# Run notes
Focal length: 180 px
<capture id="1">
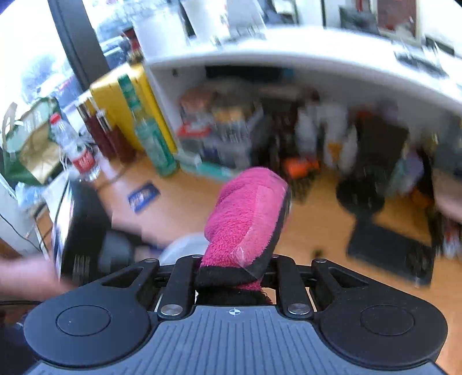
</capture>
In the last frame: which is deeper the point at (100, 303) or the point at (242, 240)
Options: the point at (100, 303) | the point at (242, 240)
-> the point at (242, 240)
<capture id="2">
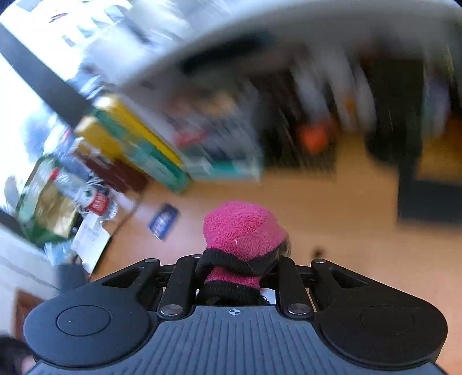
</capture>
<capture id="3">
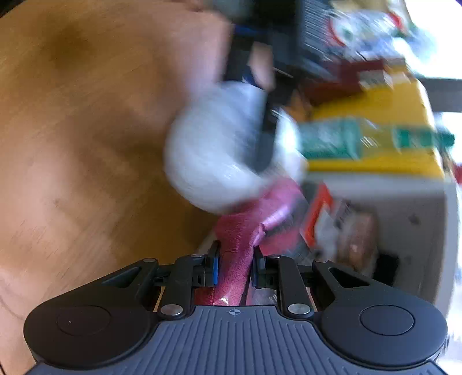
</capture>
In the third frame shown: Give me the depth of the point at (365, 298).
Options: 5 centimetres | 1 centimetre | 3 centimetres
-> 5 centimetres
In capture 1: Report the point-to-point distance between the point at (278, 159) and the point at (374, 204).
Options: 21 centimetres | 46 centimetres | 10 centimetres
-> 21 centimetres
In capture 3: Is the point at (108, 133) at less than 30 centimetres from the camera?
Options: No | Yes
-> Yes
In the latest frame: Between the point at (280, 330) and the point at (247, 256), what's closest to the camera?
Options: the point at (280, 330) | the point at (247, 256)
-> the point at (280, 330)
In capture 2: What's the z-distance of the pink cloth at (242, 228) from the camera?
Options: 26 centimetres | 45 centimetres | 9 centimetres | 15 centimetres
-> 9 centimetres
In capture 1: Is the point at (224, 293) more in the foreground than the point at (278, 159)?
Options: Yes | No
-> Yes
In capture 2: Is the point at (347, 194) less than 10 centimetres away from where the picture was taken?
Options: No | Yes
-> No
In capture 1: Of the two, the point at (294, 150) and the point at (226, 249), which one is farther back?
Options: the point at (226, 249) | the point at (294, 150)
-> the point at (294, 150)
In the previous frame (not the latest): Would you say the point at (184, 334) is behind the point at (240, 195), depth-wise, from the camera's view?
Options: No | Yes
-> No
